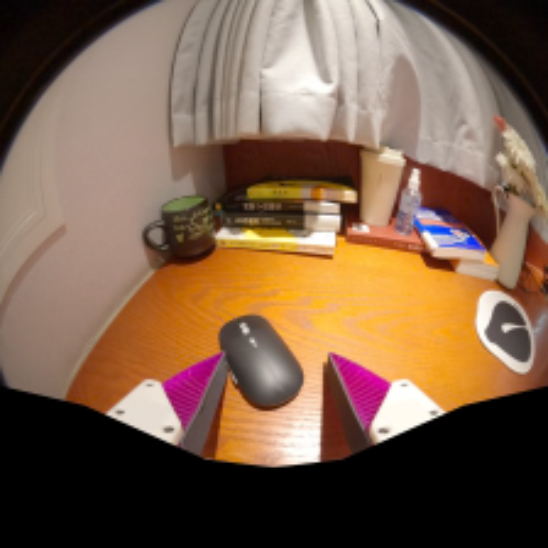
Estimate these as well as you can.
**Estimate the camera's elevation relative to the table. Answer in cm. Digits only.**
19.5

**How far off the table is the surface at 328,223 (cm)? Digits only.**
4.6

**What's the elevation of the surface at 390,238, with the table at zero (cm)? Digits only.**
2.2

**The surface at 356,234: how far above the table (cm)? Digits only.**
2.1

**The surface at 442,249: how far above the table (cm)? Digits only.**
4.3

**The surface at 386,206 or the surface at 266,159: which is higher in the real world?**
surface at 266,159

